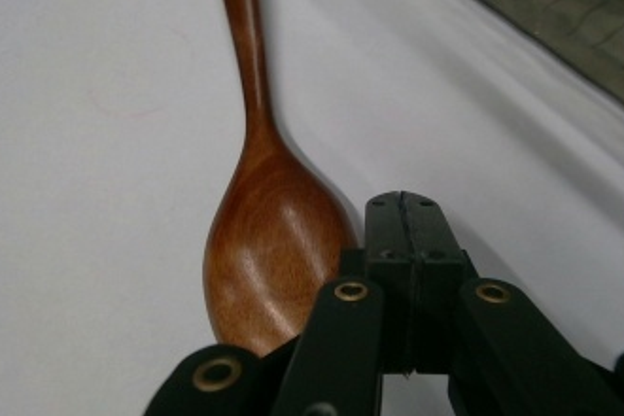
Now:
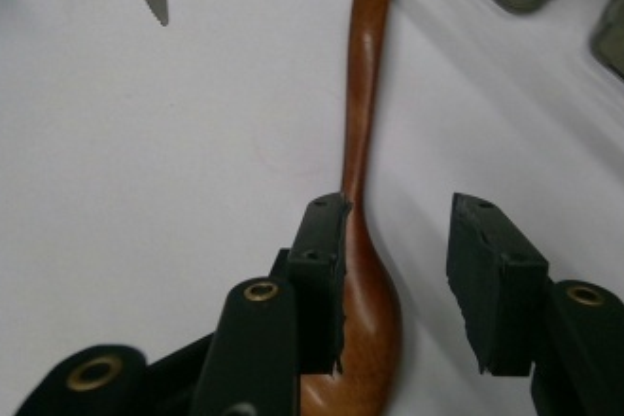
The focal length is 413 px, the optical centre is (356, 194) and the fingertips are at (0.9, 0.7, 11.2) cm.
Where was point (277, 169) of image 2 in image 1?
[110, 110]
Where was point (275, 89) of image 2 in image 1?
[118, 31]
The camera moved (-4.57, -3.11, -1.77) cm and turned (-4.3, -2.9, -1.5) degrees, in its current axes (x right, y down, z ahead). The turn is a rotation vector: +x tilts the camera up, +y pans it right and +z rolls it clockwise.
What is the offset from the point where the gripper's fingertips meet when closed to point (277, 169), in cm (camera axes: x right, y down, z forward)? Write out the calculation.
Match in image 1: (110, 110)
Lens distortion: small
Corrected for the turn = (110, 110) rotated by (4.3, 2.9, 1.5) degrees = (136, 74)
Shift in x = 136 - 277 = -141 px
Pixels from centre = 136 - 356 = -220 px
Depth = (focal length * move right - pixels from centre * move ahead) / shift = (413 * (-4.57) - (-220) * (-1.77)) / (-141) = (-1887.41 - 389.4) / (-141) = -2276.81 / (-141) = 16.1 cm
Right of the camera = (x - centre x) * depth / focal length = (277 - 356) * 16.1 / 413 = -3.1 cm
Down from the camera = (y - centre y) * depth / focal length = (169 - 194) * 16.1 / 413 = -1.0 cm
From the fingertips = (right, down, depth) - fingertips = (-3.1, -1.0, 16.1) - (0.9, 0.7, 11.2) = (-4.0, -1.7, 4.9) cm
Between the fingers? no
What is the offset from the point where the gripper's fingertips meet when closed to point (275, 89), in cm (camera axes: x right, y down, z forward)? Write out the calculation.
Match in image 1: (118, 31)
Lens distortion: small
Corrected for the turn = (118, 31) rotated by (4.3, 2.9, 1.5) degrees = (142, -7)
Shift in x = 142 - 275 = -133 px
Pixels from centre = 142 - 356 = -214 px
Depth = (focal length * move right - pixels from centre * move ahead) / shift = (413 * (-4.57) - (-214) * (-1.77)) / (-133) = (-1887.41 - 378.78) / (-133) = -2266.19 / (-133) = 17.0 cm
Right of the camera = (x - centre x) * depth / focal length = (275 - 356) * 17.0 / 413 = -3.3 cm
Down from the camera = (y - centre y) * depth / focal length = (89 - 194) * 17.0 / 413 = -4.3 cm
From the fingertips = (right, down, depth) - fingertips = (-3.3, -4.3, 17.0) - (0.9, 0.7, 11.2) = (-4.2, -5.0, 5.8) cm
Between the fingers? no
